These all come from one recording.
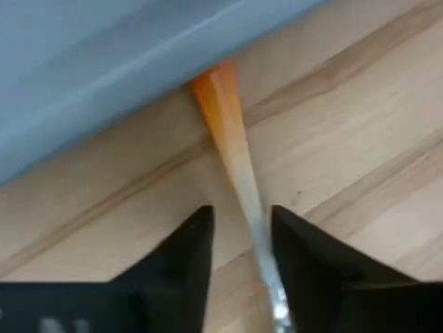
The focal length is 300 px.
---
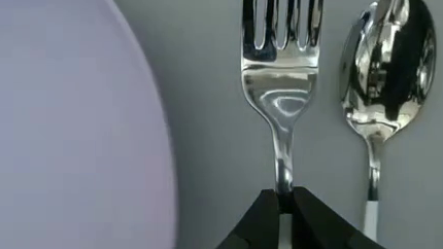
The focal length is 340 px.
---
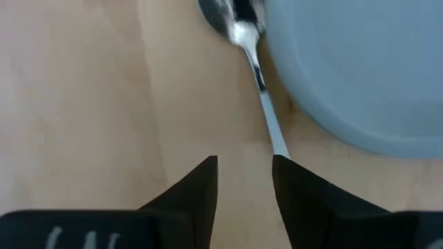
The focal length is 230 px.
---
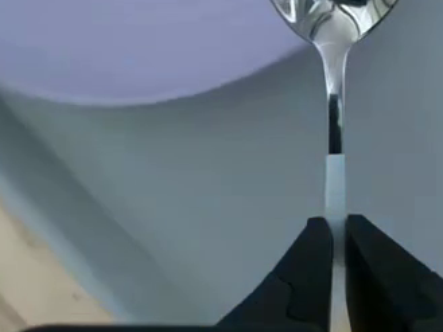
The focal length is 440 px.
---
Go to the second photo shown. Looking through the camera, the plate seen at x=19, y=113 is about 17.8 centimeters away.
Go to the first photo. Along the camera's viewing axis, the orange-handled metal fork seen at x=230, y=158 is 9.1 centimeters out.
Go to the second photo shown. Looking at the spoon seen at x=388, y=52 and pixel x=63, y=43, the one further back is pixel x=63, y=43.
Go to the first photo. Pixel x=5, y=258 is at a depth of 8.6 centimeters.
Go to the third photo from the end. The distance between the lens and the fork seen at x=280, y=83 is 11.1 centimeters.
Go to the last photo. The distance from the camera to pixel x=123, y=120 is 20.2 centimeters.
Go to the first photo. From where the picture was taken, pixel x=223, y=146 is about 9.0 centimeters away.
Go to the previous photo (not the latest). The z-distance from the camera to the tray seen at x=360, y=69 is 11.1 centimeters.
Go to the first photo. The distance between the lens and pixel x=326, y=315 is 6.1 centimeters.
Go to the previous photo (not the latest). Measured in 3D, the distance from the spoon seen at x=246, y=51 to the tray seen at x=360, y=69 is 5.7 centimeters.
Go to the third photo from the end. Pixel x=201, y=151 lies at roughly 15.7 centimeters from the camera.
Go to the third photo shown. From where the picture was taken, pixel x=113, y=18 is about 11.6 centimeters away.
